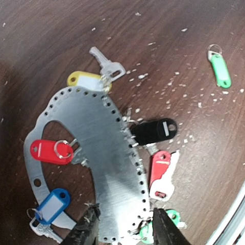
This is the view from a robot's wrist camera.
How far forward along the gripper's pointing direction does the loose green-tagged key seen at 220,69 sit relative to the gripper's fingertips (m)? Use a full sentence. To be level with the loose green-tagged key seen at 220,69, the gripper must still advance 0.15 meters.
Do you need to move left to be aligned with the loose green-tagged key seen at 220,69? No.
